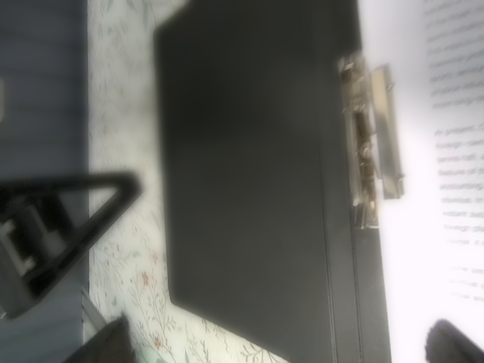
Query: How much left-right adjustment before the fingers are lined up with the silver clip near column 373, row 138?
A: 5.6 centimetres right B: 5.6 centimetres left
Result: A: 5.6 centimetres right
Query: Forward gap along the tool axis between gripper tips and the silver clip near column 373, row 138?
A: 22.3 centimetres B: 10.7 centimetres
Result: B: 10.7 centimetres
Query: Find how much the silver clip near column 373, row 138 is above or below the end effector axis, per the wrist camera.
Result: 1.7 centimetres up
